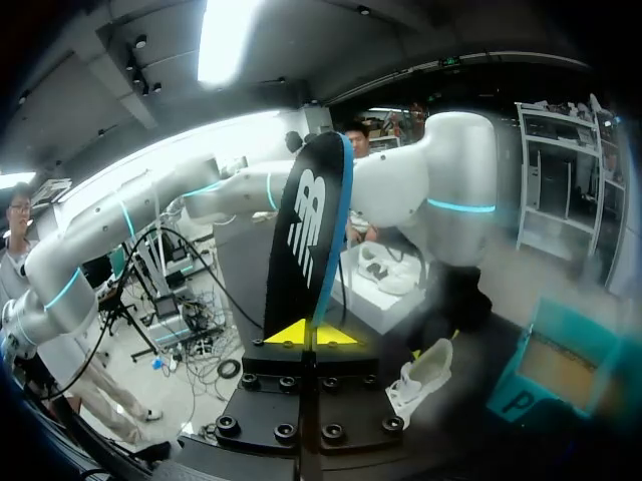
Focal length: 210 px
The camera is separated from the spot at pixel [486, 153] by 0.16 meters.
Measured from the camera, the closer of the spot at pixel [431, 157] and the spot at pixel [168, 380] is the spot at pixel [431, 157].
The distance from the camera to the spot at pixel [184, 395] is 1.07 meters.
